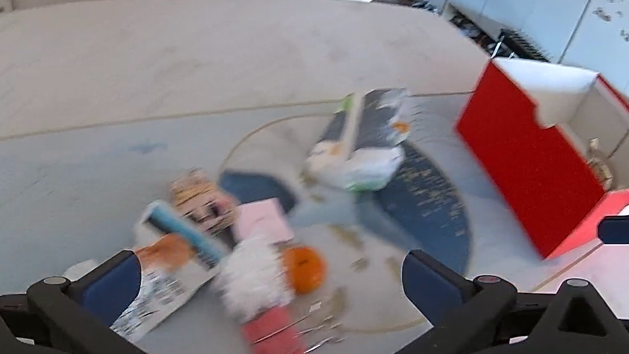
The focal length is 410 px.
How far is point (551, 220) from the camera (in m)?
0.34
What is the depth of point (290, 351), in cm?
24.2
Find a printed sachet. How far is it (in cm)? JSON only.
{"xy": [154, 293], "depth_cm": 27.2}
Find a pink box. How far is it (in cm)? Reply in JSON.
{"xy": [263, 222], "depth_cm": 32.9}
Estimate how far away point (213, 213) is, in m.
0.31
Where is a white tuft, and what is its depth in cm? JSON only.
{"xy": [255, 273], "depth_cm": 27.3}
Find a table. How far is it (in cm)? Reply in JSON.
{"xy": [113, 66], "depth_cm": 46.5}
